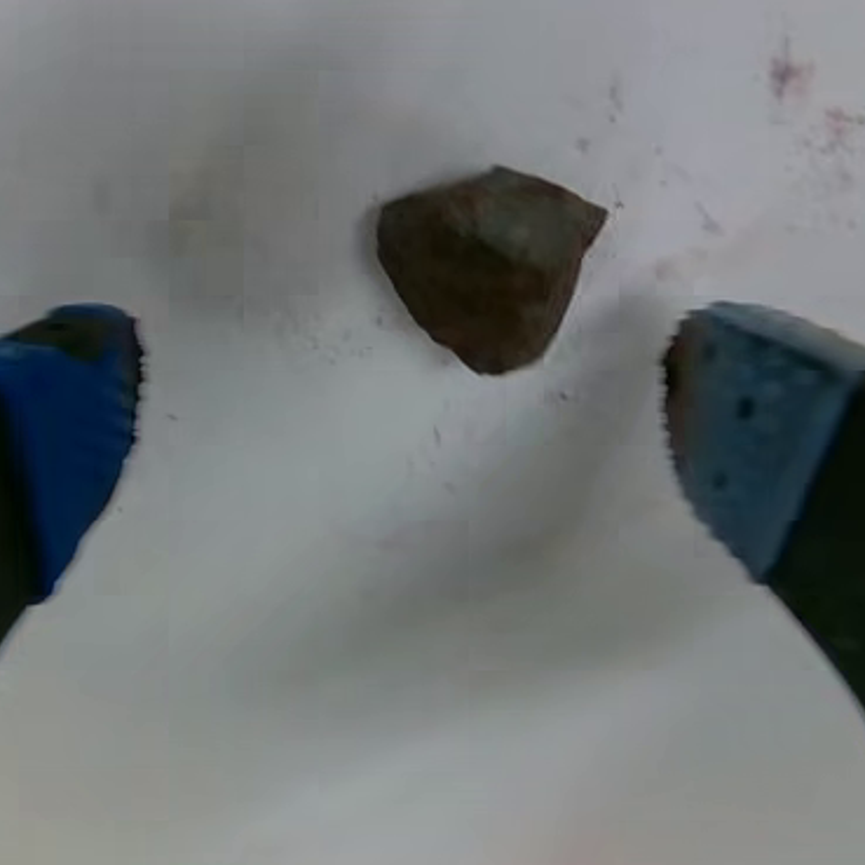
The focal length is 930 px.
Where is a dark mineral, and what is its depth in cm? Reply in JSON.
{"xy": [488, 268], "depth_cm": 10.1}
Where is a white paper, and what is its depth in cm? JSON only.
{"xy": [275, 711], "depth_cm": 16.8}
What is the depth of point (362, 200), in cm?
11.5
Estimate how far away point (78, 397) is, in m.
0.106
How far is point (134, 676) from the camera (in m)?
0.163
